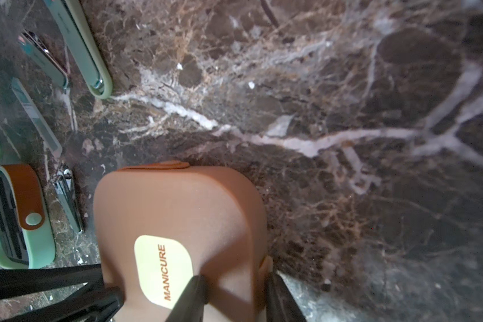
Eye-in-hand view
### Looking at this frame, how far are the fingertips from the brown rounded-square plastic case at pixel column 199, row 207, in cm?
4.1 centimetres.

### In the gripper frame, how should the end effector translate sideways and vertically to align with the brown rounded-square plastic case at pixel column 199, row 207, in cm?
Left 1.6 centimetres / up 3.6 centimetres.

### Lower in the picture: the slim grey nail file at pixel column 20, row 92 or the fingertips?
The fingertips.

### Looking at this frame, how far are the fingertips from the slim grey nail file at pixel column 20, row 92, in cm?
26.2 centimetres.

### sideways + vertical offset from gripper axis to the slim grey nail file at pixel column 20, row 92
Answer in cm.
Left 21.2 centimetres / up 7.1 centimetres.

